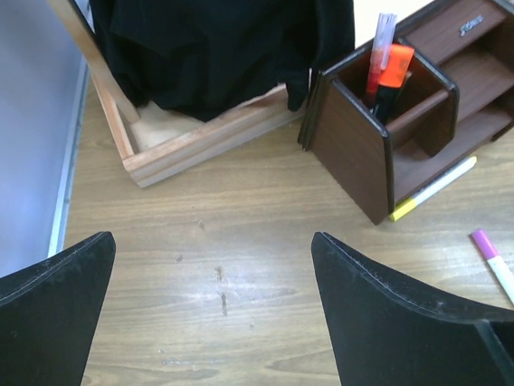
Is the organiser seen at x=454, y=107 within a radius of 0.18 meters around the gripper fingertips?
Nope
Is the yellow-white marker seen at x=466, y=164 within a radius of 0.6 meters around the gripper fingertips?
Yep
